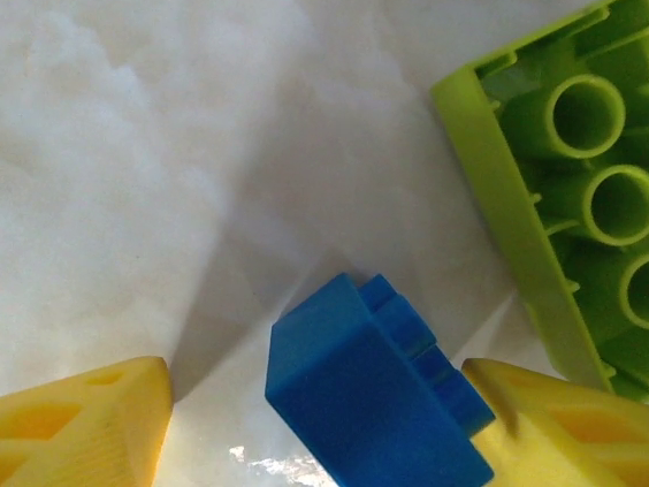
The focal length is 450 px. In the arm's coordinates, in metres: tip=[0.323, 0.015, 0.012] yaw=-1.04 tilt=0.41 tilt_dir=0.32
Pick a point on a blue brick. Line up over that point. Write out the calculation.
Blue brick: pixel (369, 401)
Spot straight below the gripper: (313, 379)
Error right in the picture ≈ 0.005 m
Error up in the picture ≈ 0.010 m (measured in the arm's xy plane; from this camera angle, the point appears below the landing spot)
Picture right, in the arm's axes = (cos(yaw), sin(yaw)) = (cos(-1.04), sin(-1.04)) = (0.506, -0.862)
Picture up, in the arm's axes = (-sin(yaw), cos(yaw)) = (0.862, 0.506)
Move = error right × picture right + error up × picture up = 0.005 × (0.506, -0.862) + 0.010 × (0.862, 0.506) = (0.011, 0.001) m
New position = tip + move = (0.323, 0.015) + (0.011, 0.001) = (0.334, 0.016) m
Distance to move = √(0.011² + 0.001²) = 0.011 m
Lined up before moving (within 0.02 m)? 0.011 < 0.02, so yes
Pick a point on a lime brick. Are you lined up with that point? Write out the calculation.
Lime brick: pixel (588, 176)
Spot straight below the gripper: (313, 379)
Error right in the picture ≈ 0.043 m
Error up in the picture ≈ 0.042 m
Picture right, in the arm's axes = (cos(yaw), sin(yaw)) = (cos(-1.04), sin(-1.04)) = (0.506, -0.862)
Picture up, in the arm's axes = (-sin(yaw), cos(yaw)) = (0.862, 0.506)
Move = error right × picture right + error up × picture up = 0.043 × (0.506, -0.862) + 0.042 × (0.862, 0.506) = (0.058, -0.016) m
New position = tip + move = (0.323, 0.015) + (0.058, -0.016) = (0.381, -0.001) m
Distance to move = √(0.058² + (-0.016)²) = 0.060 m
Lined up (within 0.02 m)? 0.060 ≥ 0.02, so no
